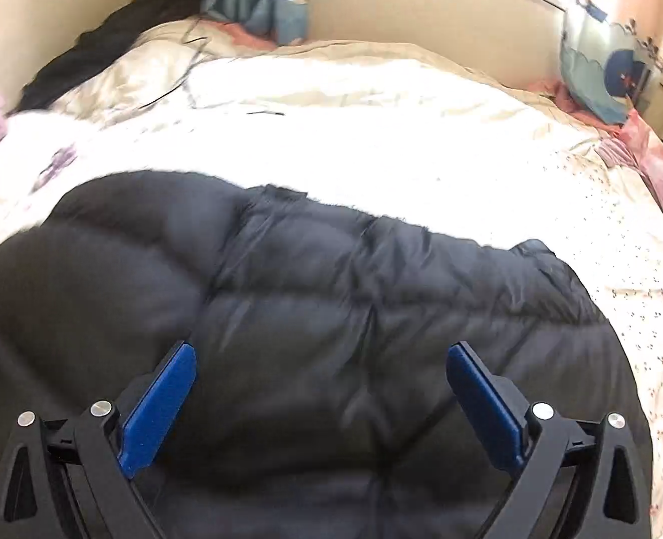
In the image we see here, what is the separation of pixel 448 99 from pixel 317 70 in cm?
37.0

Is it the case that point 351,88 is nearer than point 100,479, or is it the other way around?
point 100,479

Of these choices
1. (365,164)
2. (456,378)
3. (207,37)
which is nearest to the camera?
(456,378)

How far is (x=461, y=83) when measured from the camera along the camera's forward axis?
0.729m

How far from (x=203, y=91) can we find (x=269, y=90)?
184mm

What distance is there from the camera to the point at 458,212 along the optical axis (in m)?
0.442

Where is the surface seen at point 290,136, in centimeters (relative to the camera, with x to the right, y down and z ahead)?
(-8.0, -26.4, 57.3)

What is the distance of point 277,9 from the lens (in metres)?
0.728

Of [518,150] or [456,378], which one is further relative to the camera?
[518,150]

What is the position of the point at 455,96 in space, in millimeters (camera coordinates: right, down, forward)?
(349, -472, 709)

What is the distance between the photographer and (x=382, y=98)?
701 mm

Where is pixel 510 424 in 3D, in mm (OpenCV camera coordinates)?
(49, 43, 66)

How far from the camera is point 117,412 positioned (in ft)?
0.199

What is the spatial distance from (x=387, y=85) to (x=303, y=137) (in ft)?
1.101

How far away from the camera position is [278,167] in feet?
1.650

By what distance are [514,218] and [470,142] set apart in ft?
0.877

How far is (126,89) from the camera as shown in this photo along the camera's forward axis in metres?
0.577

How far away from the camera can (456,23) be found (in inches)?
31.16

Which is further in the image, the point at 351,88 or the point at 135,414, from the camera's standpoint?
the point at 351,88

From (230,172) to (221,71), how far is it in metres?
0.453

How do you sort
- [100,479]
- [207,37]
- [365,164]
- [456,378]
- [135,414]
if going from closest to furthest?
[100,479]
[135,414]
[456,378]
[365,164]
[207,37]

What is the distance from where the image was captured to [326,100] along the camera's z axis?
2.233 feet

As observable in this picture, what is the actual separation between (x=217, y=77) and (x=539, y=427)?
92.0 cm
